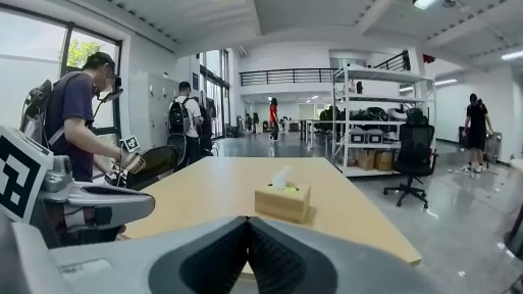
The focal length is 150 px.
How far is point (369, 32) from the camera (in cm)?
215.5
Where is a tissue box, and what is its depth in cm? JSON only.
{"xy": [290, 203], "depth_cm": 40.9}
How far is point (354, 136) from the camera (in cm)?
217.2
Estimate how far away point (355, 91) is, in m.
2.05
